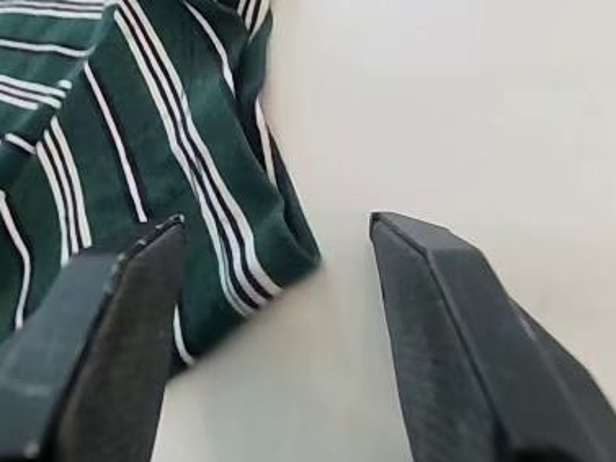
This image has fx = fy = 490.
1. Depth to the spot at pixel (x=324, y=39), please.
Options: 28 cm | 14 cm | 57 cm
14 cm
2. Depth to the spot at pixel (x=456, y=178), please.
Options: 11 cm | 17 cm | 25 cm | 7 cm
11 cm
3. Depth to the spot at pixel (x=31, y=227), please.
Options: 14 cm | 10 cm | 7 cm | 5 cm
14 cm
4. Depth to the spot at pixel (x=299, y=8), please.
Options: 26 cm | 14 cm
14 cm
5. Depth to the spot at pixel (x=311, y=433), please.
Options: 6 cm | 4 cm | 3 cm | 10 cm
10 cm
